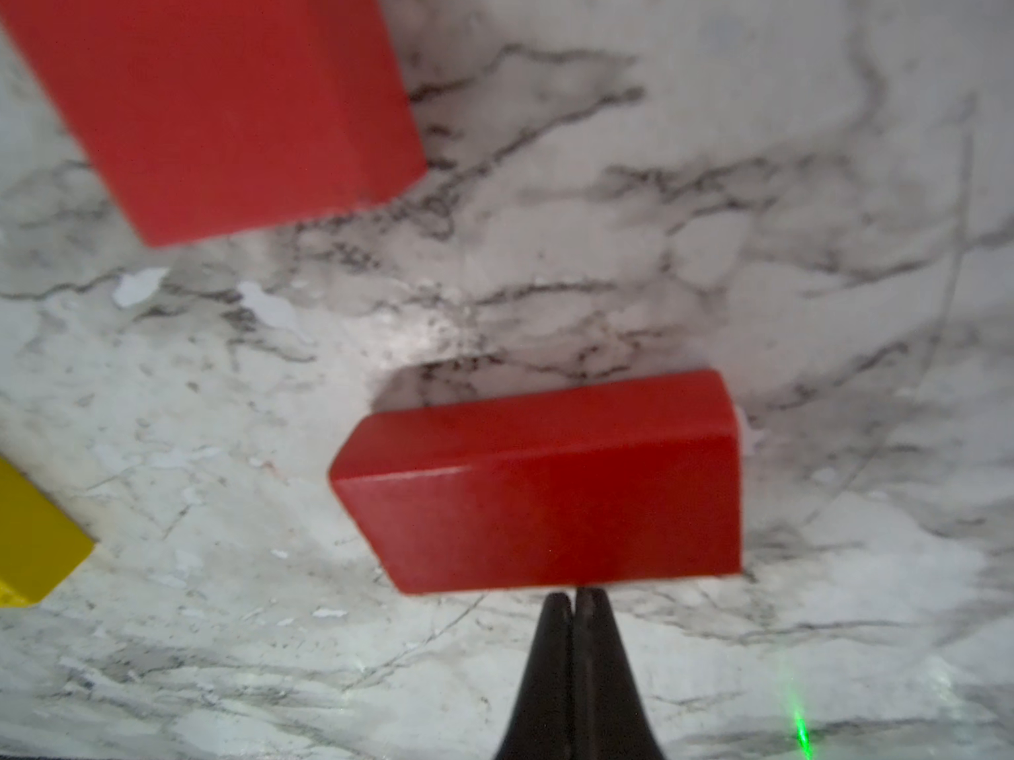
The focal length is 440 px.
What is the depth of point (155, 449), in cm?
8.8
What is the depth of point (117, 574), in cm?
11.3
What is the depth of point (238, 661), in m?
0.136
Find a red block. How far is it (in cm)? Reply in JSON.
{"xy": [527, 473], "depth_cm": 6.4}
